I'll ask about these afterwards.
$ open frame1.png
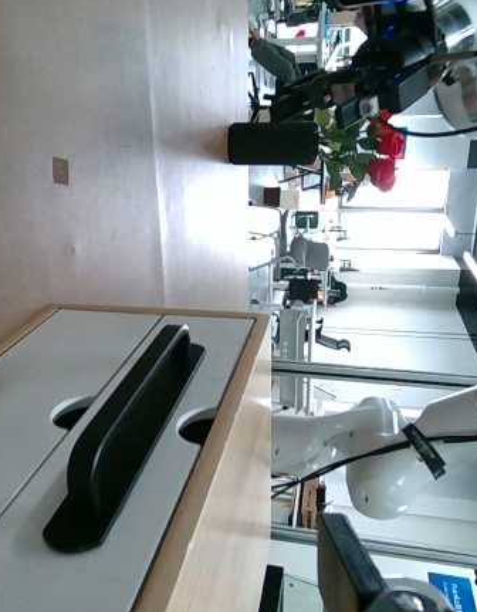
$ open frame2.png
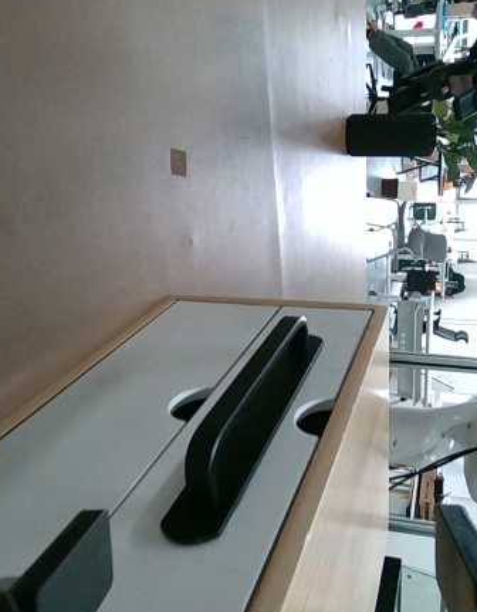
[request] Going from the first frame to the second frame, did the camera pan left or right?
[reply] left
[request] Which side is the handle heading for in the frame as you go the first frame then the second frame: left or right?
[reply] right
